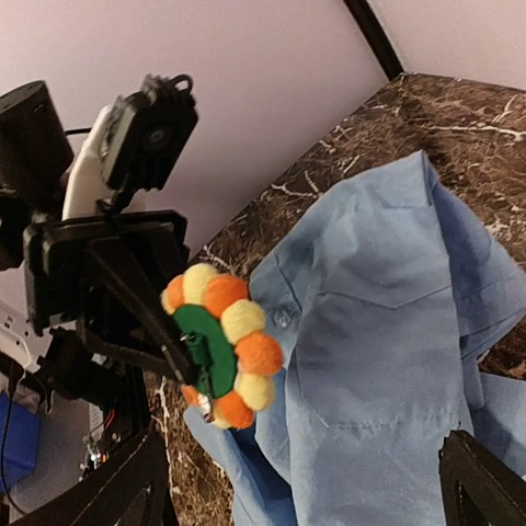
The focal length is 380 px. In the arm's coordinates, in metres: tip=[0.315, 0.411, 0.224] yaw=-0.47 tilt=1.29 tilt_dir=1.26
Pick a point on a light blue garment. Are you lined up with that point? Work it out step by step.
Light blue garment: pixel (386, 293)
Spot straight below the gripper: (419, 503)
Error right in the image ≈ 0.013 m, after correcting for the viewing angle (in raw pixels, the point is left of the landing spot)
Error up in the image ≈ 0.109 m
Image right, in the arm's axes = (cos(yaw), sin(yaw)) = (cos(-0.47), sin(-0.47)) = (0.892, -0.453)
Image up, in the arm's axes = (-sin(yaw), cos(yaw)) = (0.453, 0.892)
Move = error right × image right + error up × image up = 0.013 × (0.892, -0.453) + 0.109 × (0.453, 0.892) = (0.061, 0.091) m
Target = tip + move = (0.315, 0.411) + (0.061, 0.091) = (0.376, 0.502) m
Length of the move = √(0.061² + 0.091²) = 0.110 m
Lined up (within 0.02 m)? 0.110 ≥ 0.02, so no
